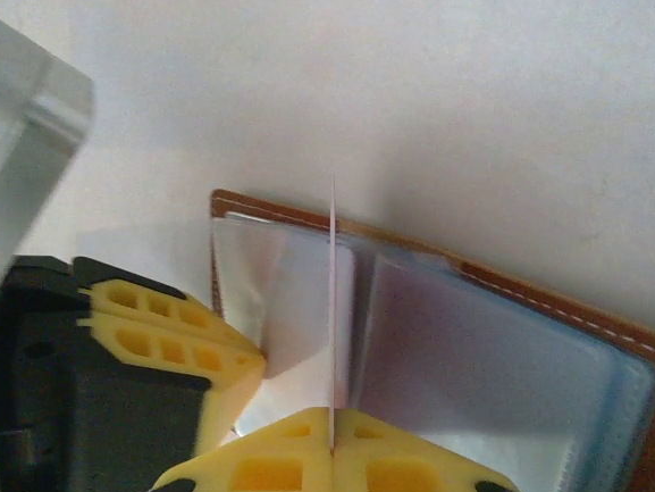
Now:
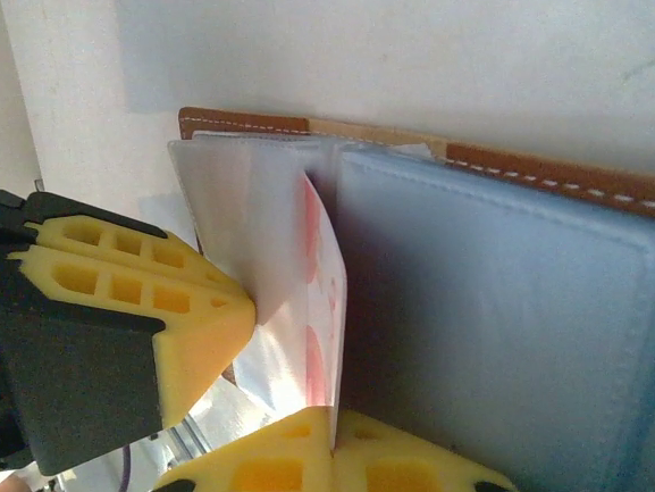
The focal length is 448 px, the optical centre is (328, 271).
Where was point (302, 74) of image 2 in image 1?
[333, 185]
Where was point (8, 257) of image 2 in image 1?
[77, 324]
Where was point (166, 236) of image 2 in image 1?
[185, 297]
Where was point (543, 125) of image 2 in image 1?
[525, 258]
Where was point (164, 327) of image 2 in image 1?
[210, 385]
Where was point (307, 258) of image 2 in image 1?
[332, 328]
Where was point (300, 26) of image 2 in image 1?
[335, 150]
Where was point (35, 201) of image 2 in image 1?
[81, 267]
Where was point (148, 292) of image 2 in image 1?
[188, 352]
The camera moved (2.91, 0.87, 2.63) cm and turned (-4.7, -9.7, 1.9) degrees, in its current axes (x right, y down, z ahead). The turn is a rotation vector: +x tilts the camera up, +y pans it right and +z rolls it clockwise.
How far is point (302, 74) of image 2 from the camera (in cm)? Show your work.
Same point in image 1: (333, 185)
Lens distortion: small
Corrected for the turn = (333, 185) rotated by (4.7, 9.7, -1.9) degrees = (407, 143)
Shift in x = 407 - 302 = 105 px
Pixels from centre = 407 - 328 = 79 px
Depth = (focal length * move right - pixels from centre * move ahead) / shift = (448 * 2.91 - 79 * 2.63) / 105 = (1303.68 - 207.77) / 105 = 1095.91 / 105 = 10.4 cm
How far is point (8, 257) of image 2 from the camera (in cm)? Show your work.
Same point in image 1: (77, 324)
Lens distortion: small
Corrected for the turn = (77, 324) rotated by (4.7, 9.7, -1.9) degrees = (171, 291)
Shift in x = 171 - 8 = 163 px
Pixels from centre = 171 - 328 = -157 px
Depth = (focal length * move right - pixels from centre * move ahead) / shift = (448 * 2.91 - (-157) * 2.63) / 163 = (1303.68 - (-412.91)) / 163 = 1716.59 / 163 = 10.5 cm
